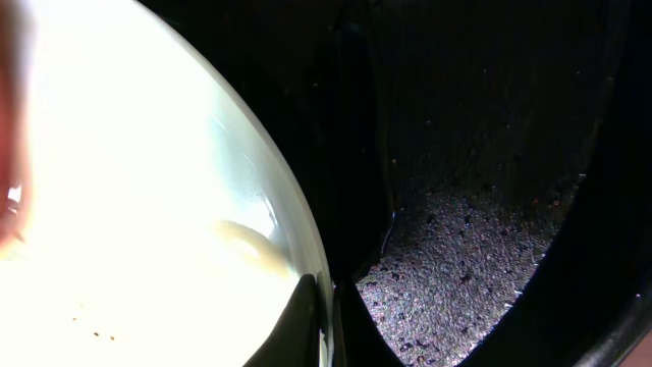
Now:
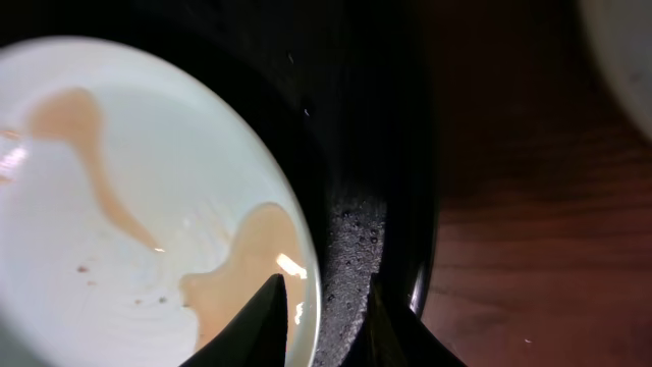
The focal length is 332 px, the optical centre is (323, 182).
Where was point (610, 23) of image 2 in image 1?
out of view
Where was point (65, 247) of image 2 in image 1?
[29, 183]
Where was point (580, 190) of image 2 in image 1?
out of view
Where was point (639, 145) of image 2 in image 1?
out of view
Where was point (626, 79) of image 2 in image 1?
out of view
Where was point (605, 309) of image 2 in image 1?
out of view
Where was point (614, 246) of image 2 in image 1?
out of view
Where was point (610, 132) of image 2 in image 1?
out of view
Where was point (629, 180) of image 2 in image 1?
out of view
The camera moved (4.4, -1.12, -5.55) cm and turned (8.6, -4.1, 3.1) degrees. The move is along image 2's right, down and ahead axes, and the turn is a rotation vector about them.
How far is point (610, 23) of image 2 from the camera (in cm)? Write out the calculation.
Same point in image 1: out of view, so can't triangulate
Depth ≈ 10.8 cm
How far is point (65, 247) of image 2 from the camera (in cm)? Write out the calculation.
Same point in image 1: (29, 183)
Lens distortion: small
With the camera's turn undone = (29, 183) rotated by (-8.6, 4.1, -3.1) degrees = (67, 246)
Parallax in x = 67 - 65 = 2 px, too small to triangulate
Depth ≈ 16.1 cm
